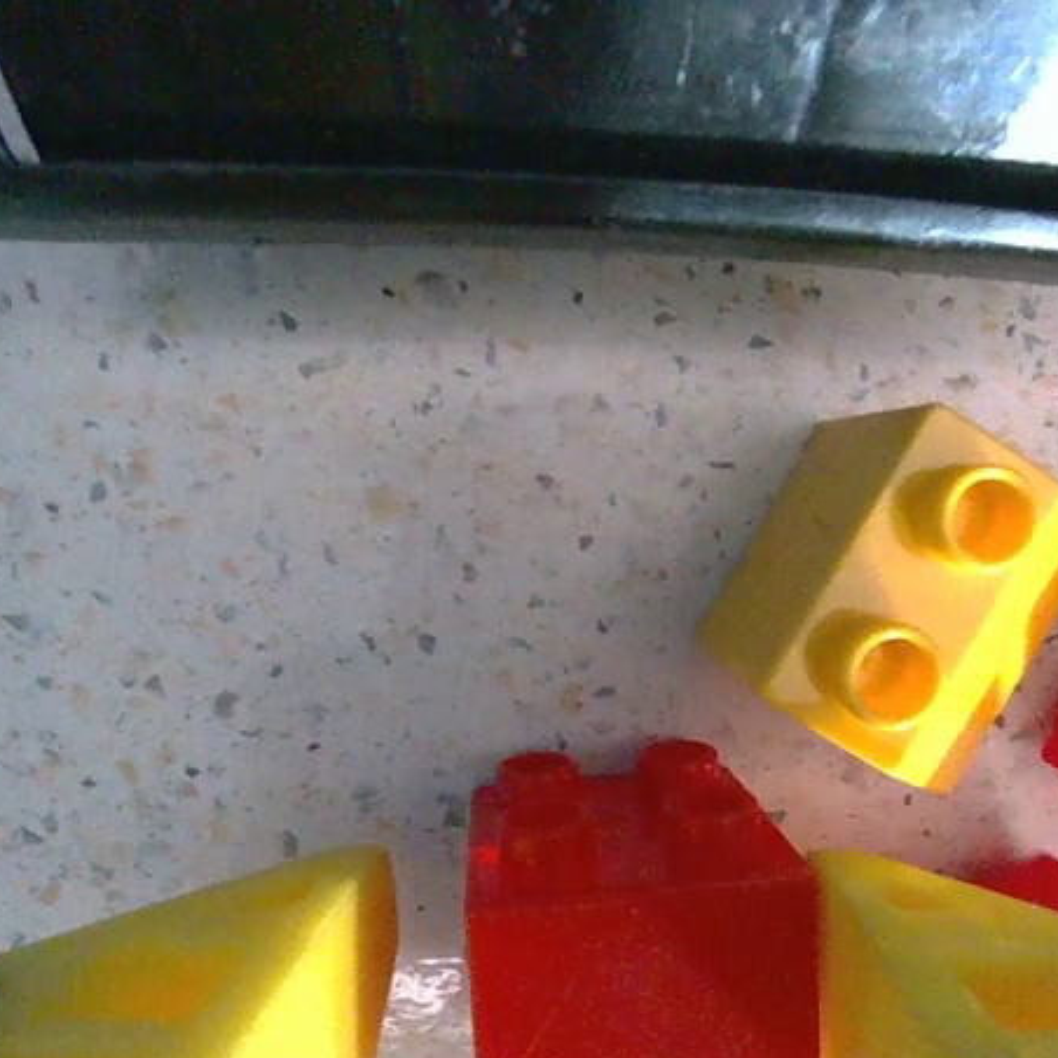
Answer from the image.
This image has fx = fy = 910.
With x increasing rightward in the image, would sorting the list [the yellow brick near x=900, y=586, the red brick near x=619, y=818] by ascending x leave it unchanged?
no
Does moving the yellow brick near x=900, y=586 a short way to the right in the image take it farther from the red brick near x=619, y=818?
yes
